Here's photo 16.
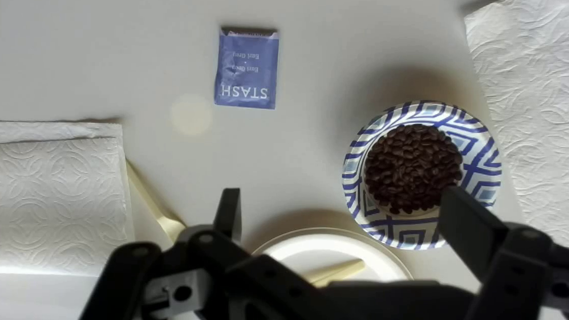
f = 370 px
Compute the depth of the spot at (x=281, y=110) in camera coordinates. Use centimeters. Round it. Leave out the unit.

40

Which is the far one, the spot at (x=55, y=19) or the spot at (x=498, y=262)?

spot at (x=55, y=19)

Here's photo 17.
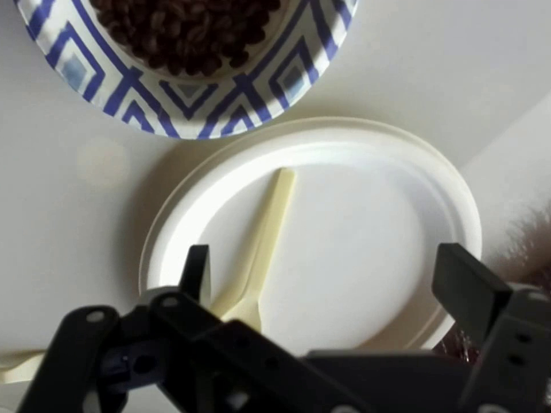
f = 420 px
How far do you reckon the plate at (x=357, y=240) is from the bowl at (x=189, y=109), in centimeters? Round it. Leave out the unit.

15

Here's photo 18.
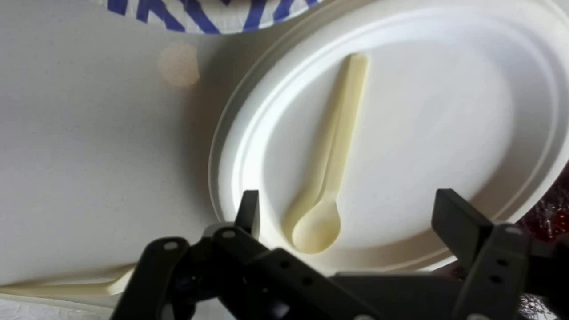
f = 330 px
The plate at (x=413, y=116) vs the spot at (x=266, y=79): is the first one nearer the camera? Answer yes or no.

no

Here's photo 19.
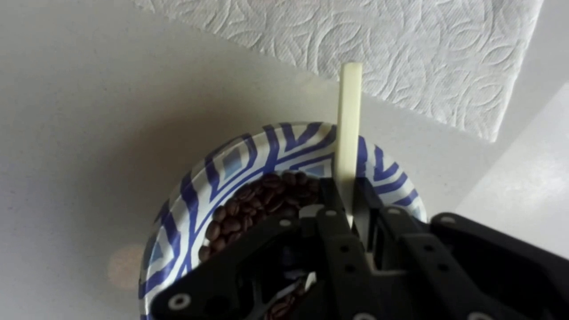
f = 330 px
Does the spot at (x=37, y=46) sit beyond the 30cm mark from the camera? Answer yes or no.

no

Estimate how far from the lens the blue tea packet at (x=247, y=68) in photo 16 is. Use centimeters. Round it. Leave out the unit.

38

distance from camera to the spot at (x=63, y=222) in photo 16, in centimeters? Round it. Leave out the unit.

43

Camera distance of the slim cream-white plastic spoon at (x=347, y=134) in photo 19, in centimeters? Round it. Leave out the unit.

15

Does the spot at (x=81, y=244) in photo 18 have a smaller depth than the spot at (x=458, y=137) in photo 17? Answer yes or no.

yes

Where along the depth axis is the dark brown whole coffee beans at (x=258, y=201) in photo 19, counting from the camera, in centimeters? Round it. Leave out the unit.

18

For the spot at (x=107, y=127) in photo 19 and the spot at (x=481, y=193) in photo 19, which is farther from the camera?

spot at (x=481, y=193) in photo 19

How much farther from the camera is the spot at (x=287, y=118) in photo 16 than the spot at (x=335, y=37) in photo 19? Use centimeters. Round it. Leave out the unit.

21

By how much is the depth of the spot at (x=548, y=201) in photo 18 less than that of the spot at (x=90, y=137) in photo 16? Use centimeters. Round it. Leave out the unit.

17

